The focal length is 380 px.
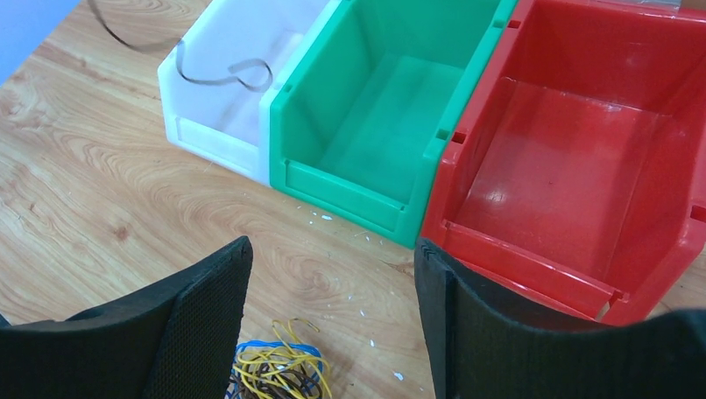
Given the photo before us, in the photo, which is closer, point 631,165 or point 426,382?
point 426,382

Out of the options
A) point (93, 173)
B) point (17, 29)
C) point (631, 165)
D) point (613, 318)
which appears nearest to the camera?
point (613, 318)

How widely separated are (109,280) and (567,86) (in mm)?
410

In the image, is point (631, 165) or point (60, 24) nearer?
point (631, 165)

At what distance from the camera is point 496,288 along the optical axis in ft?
0.311

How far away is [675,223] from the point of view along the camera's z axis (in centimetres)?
17.4

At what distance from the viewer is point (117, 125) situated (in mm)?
407

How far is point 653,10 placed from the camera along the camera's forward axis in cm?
21.6

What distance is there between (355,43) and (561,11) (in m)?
0.145

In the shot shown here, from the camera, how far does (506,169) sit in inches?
10.92

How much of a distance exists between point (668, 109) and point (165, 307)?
32.0 centimetres

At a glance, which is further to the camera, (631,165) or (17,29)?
(17,29)

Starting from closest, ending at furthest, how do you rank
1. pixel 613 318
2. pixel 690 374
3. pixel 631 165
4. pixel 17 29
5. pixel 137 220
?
pixel 690 374
pixel 613 318
pixel 631 165
pixel 137 220
pixel 17 29

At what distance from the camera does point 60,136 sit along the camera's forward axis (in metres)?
0.424

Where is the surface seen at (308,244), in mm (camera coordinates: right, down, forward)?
(-35, 35, 294)

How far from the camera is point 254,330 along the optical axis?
277 mm

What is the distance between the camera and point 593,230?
0.248 m

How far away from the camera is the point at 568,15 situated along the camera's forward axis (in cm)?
23.7

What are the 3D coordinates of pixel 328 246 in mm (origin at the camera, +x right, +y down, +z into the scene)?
(-19, 36, 290)

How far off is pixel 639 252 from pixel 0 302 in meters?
0.507

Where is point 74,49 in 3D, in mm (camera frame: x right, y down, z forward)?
(-370, -199, 490)

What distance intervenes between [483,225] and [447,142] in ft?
0.268

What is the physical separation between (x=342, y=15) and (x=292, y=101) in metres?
0.077
